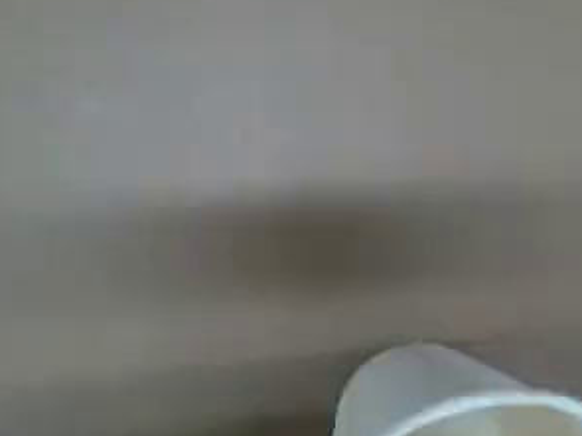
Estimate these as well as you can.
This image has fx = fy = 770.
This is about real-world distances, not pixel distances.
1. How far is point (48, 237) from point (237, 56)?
About 8 centimetres
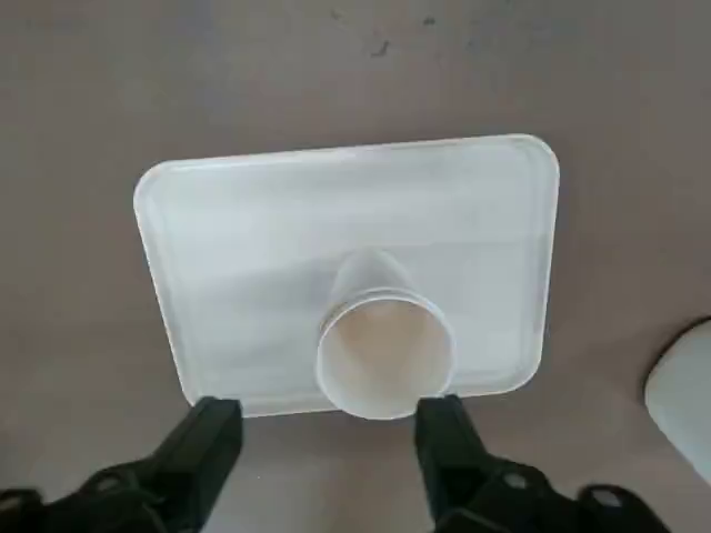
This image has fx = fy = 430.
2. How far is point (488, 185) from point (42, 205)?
About 32 centimetres
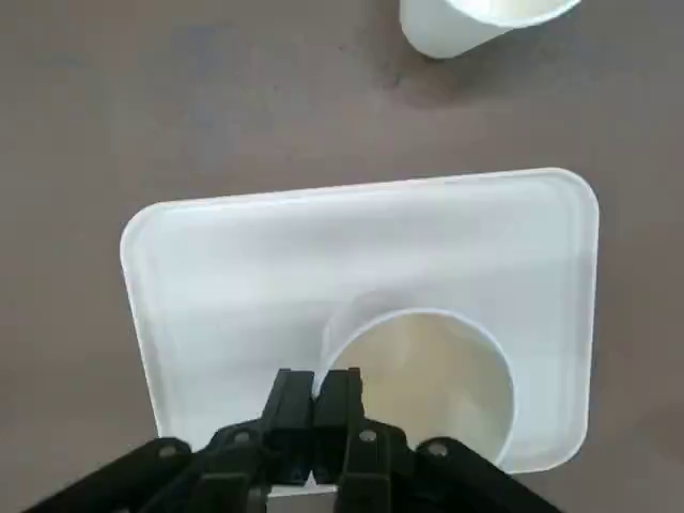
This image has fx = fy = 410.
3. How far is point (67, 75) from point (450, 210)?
About 25 centimetres
